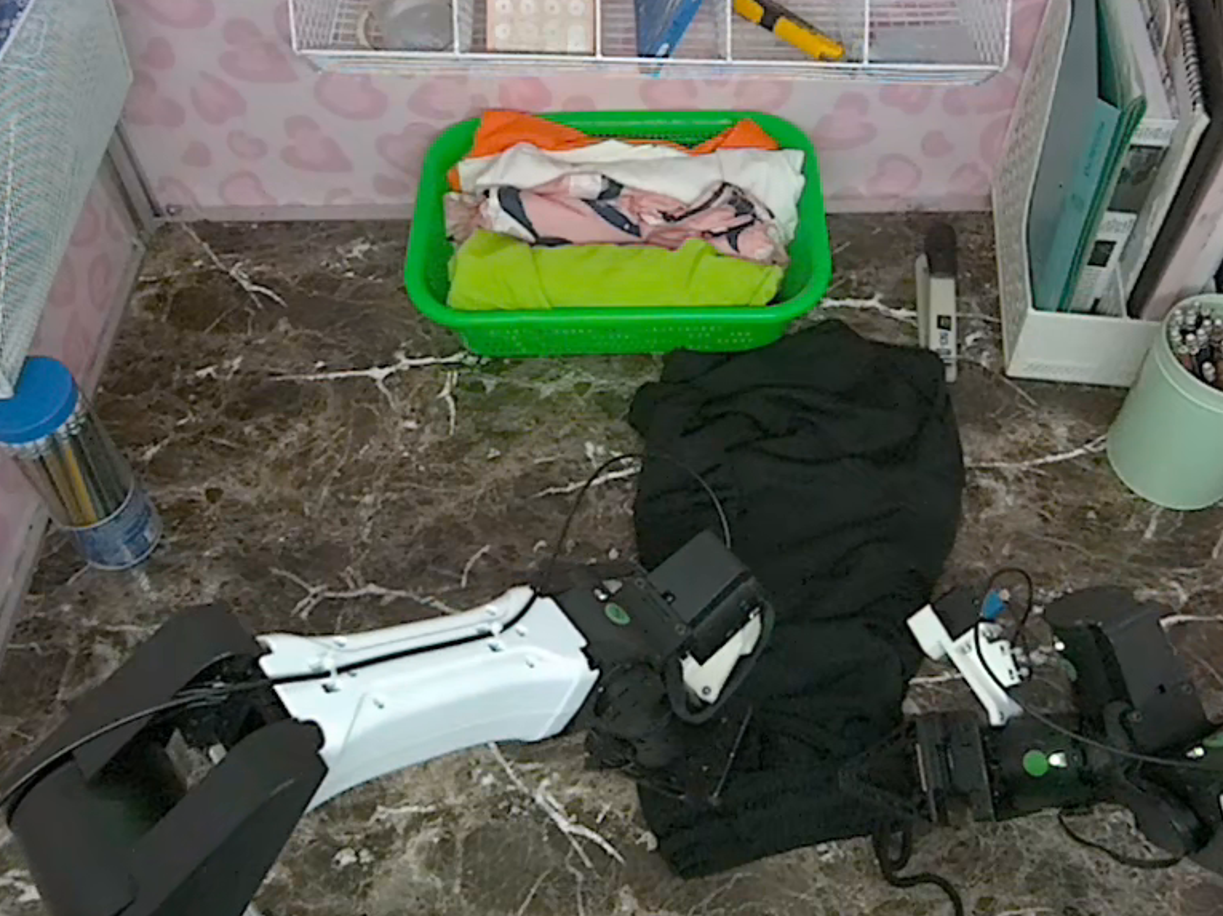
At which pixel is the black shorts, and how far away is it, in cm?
(849, 438), 103.9 cm
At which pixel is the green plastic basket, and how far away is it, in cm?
(430, 149), 118.2 cm
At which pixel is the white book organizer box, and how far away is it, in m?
(1211, 175), 0.904 m
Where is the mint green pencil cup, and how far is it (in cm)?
(1180, 442), 95.8 cm
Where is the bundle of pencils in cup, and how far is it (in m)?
(1211, 346), 0.906 m
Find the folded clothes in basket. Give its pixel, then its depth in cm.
(545, 213), 106.5 cm
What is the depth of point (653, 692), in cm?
65.9
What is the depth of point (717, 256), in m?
1.070
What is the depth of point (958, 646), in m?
0.808
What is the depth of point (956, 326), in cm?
111.5
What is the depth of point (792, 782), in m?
0.839
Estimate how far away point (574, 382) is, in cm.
109.8
